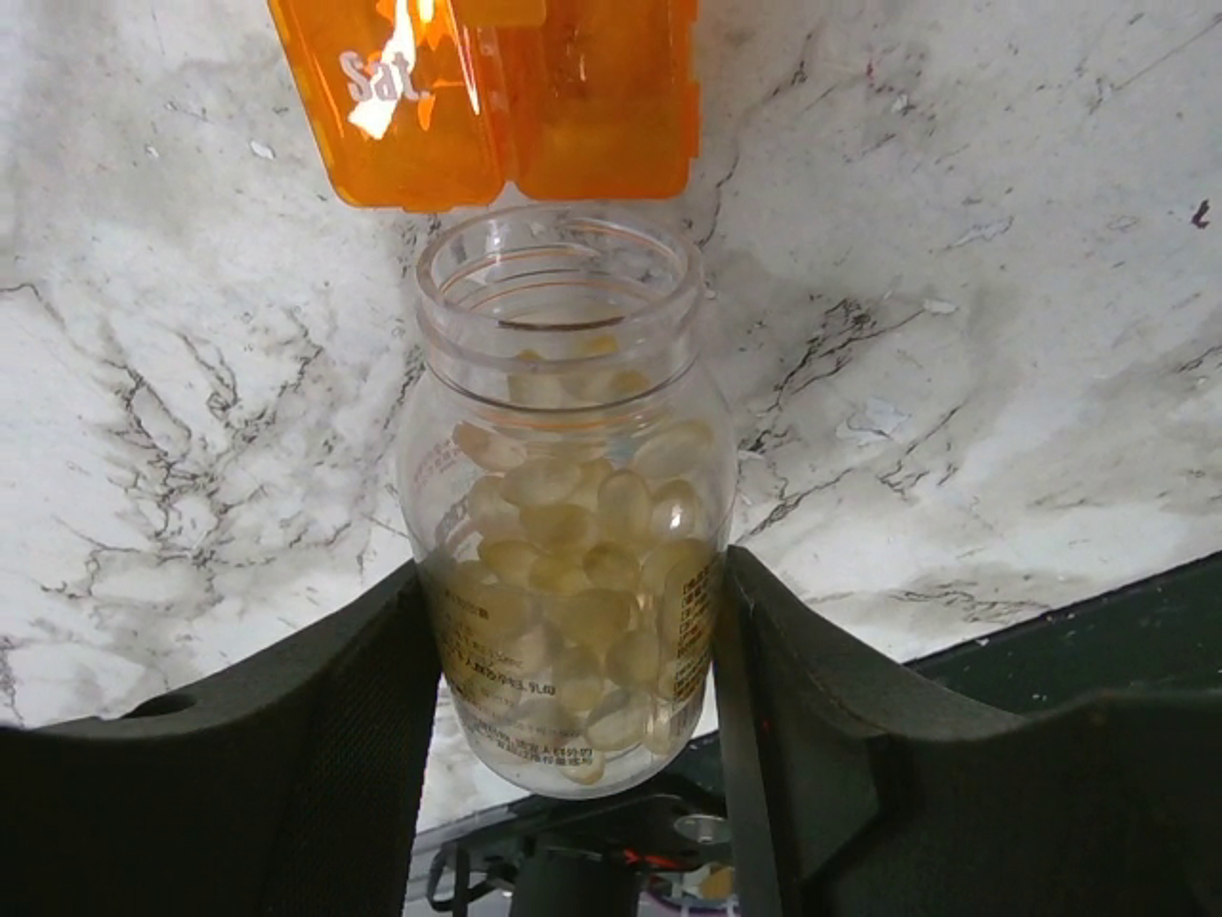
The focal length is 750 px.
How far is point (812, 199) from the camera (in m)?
0.133
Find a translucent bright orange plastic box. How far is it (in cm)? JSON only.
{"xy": [440, 100], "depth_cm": 10.6}
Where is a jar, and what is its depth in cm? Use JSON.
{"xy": [566, 438], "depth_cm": 9.6}
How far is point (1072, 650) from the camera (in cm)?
21.6
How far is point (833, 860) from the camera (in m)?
0.067
